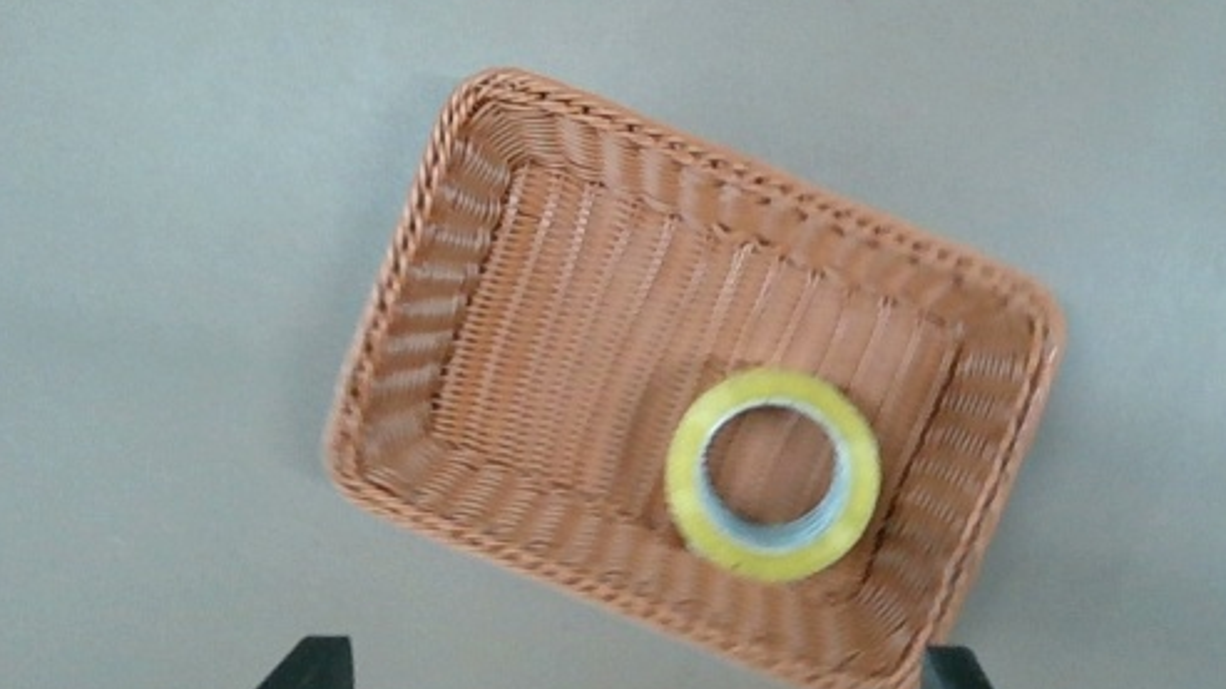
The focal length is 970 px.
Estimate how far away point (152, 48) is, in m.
0.555
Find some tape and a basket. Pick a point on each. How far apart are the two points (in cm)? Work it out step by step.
Tape: pixel (772, 476), depth ≈ 56.9 cm
Basket: pixel (456, 386), depth ≈ 56.7 cm
Gap in the image plane ≈ 19.3 cm
Depth gap = 56.9 - 56.7 = 0.2 cm
Distance = √(gap in the image plane² + depth gap²) = √(19.3² + 0.2²) = 19.3 cm
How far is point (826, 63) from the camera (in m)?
0.552
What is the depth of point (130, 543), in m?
0.575
